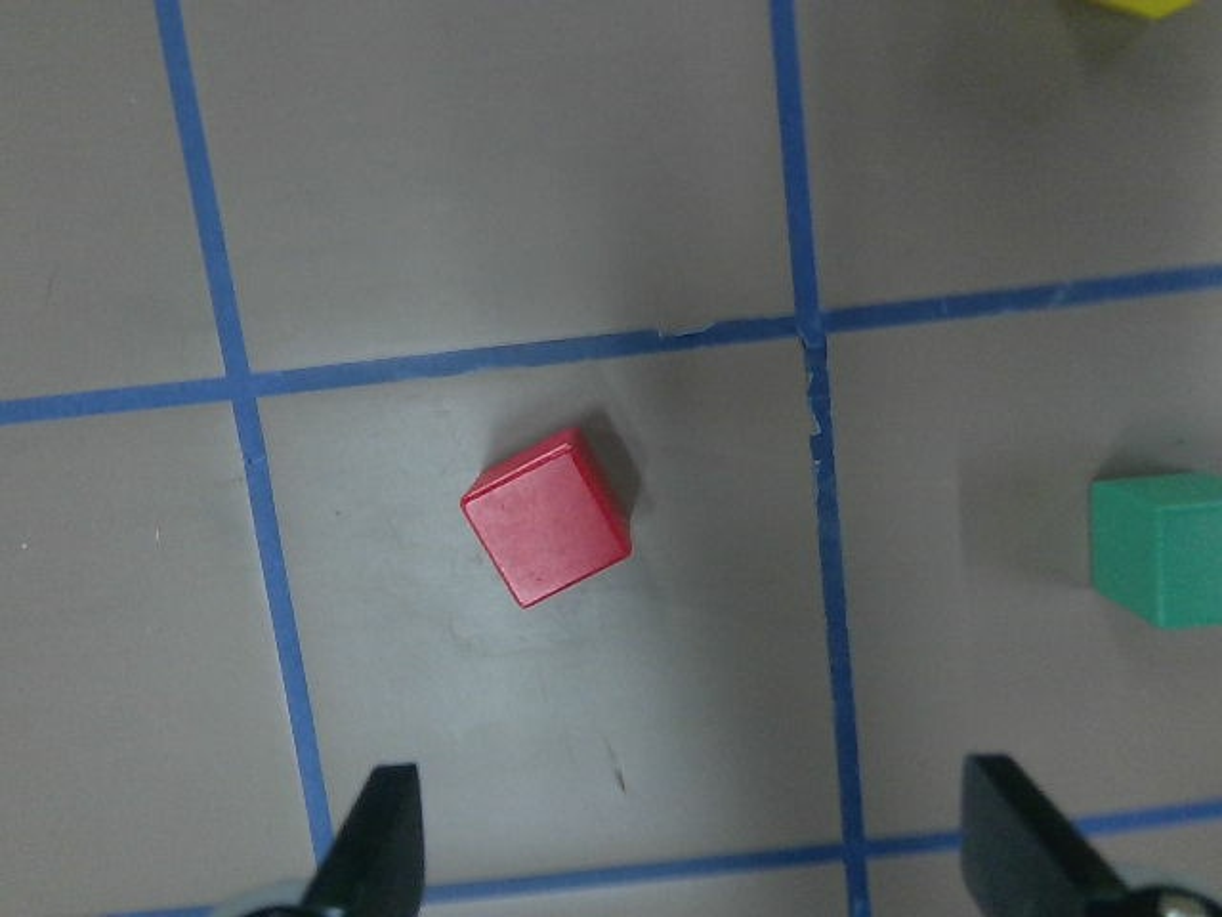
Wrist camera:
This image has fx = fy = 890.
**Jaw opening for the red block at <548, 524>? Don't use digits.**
Five centimetres.

